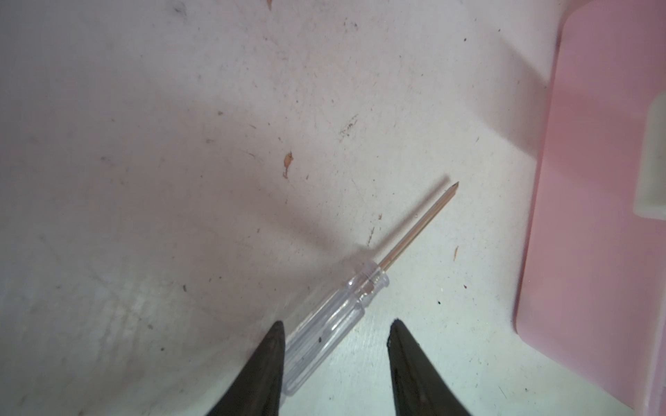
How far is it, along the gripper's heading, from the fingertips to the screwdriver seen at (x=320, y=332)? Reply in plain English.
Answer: The fingertips would draw even with the screwdriver seen at (x=320, y=332) after a forward move of 1.6 cm.
